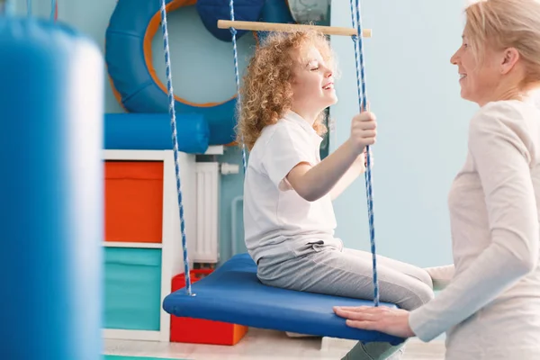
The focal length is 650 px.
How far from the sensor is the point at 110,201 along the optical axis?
9.08 feet

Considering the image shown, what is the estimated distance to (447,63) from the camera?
8.16ft

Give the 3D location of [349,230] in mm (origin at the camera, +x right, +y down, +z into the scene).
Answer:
(306, 195, 2514)

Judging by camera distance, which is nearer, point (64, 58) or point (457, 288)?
point (64, 58)

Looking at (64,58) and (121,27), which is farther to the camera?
(121,27)

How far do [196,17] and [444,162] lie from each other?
1415mm

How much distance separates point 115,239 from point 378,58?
4.31ft

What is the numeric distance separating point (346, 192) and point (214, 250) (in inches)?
29.6

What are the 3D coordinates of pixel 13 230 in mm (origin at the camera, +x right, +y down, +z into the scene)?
(-273, 54, 694)

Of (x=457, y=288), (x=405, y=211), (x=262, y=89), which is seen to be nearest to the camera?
(x=457, y=288)

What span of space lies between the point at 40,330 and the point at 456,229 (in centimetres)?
68

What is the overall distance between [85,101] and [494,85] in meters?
0.72

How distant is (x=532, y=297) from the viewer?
39.9 inches

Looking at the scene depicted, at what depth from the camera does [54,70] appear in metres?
0.72

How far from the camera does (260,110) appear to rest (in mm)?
1583

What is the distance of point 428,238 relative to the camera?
247 cm

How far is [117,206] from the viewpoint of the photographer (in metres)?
2.76

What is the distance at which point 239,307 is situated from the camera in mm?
1176

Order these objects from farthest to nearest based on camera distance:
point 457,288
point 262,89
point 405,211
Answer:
point 405,211
point 262,89
point 457,288

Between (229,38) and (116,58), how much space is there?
0.52m

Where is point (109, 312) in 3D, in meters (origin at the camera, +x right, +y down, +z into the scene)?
(-0.68, 0.56, 2.77)

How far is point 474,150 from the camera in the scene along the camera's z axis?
102 cm
